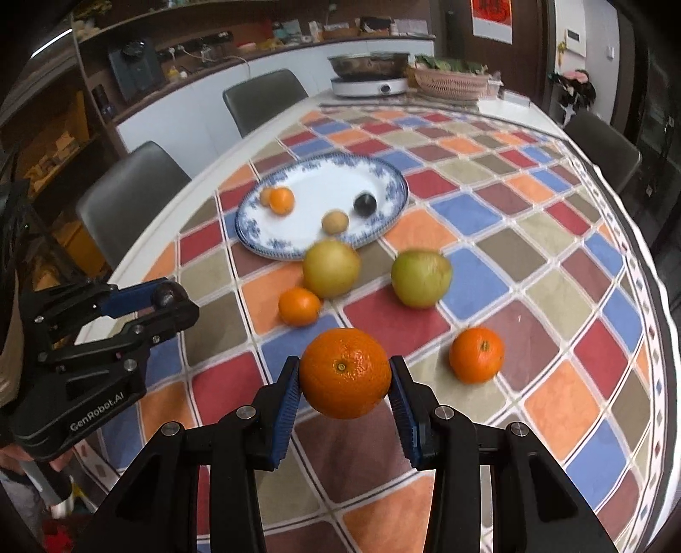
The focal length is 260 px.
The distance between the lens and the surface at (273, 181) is 14 in.
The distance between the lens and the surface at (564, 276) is 8 in.
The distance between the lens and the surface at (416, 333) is 8 in.
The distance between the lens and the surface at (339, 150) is 16 in.
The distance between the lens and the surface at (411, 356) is 7 in.
